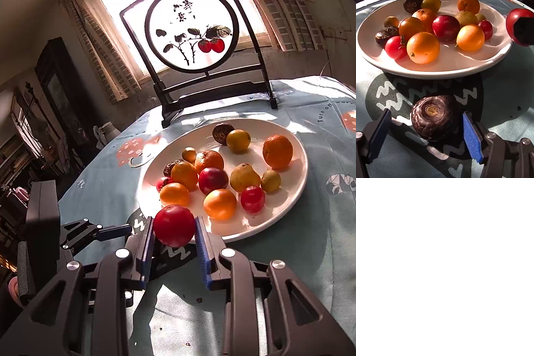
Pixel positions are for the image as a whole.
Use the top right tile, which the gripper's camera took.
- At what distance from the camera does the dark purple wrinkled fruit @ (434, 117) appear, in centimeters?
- The camera is 10.7 centimeters from the dark purple wrinkled fruit @ (434, 117).
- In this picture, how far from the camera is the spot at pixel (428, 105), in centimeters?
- Its depth is about 11.3 centimeters.
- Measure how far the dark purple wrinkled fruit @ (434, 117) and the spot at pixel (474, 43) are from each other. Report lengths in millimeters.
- ~102 millimeters
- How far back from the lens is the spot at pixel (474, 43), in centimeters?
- 15.1 centimeters from the camera.
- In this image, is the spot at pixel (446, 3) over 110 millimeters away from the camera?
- Yes.
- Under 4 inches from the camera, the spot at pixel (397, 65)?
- No.
